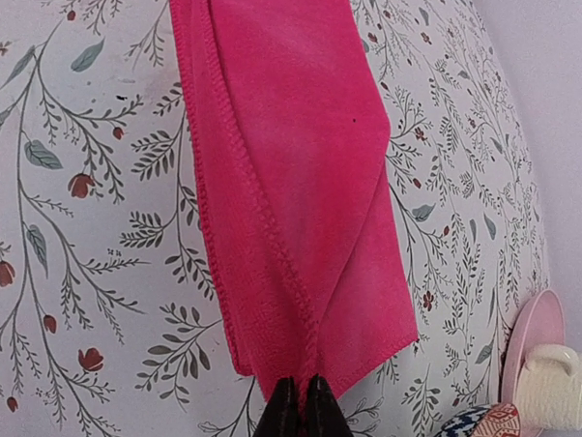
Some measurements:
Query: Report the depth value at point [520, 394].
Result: 27.2 centimetres.
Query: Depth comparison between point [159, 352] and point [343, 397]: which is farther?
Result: Point [343, 397].
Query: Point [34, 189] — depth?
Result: 12.2 centimetres.
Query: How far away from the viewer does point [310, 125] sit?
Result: 19.2 centimetres.
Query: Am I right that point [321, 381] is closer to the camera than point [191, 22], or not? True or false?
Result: True.
